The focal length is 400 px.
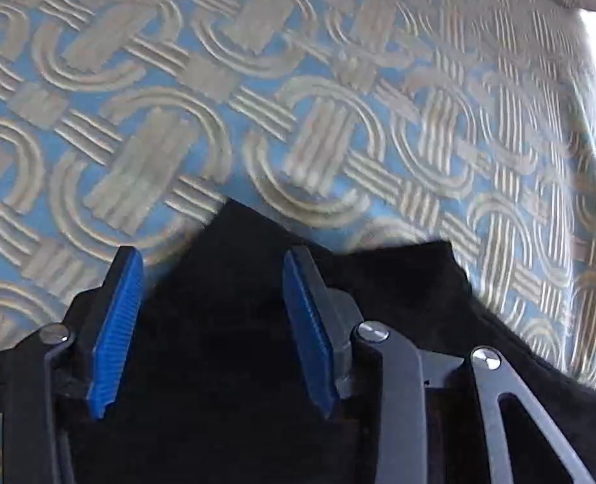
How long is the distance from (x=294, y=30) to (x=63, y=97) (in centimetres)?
14.2

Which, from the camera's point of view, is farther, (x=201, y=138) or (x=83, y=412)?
(x=201, y=138)

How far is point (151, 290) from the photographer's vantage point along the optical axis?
0.149 meters

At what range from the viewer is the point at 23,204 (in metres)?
0.137

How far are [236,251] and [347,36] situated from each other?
163 millimetres

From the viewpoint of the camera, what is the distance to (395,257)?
0.193 m

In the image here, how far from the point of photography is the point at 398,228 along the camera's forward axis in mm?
202

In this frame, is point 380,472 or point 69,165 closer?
point 380,472

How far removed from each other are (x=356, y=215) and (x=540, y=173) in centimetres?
18.7

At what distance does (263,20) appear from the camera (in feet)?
0.692

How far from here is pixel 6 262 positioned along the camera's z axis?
0.420 ft

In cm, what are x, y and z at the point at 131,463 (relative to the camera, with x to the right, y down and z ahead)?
(-5.7, 8.9, 12.7)

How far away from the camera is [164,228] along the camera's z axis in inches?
6.23

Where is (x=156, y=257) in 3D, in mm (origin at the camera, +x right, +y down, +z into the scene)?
(-57, 7, 154)

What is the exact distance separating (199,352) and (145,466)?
0.173ft

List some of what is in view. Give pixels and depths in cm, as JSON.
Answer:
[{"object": "pants", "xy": [223, 365], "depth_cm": 15.1}, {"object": "bed cover", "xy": [101, 88], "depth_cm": 16.3}]

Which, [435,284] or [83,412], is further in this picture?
[435,284]

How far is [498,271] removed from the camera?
0.726 ft
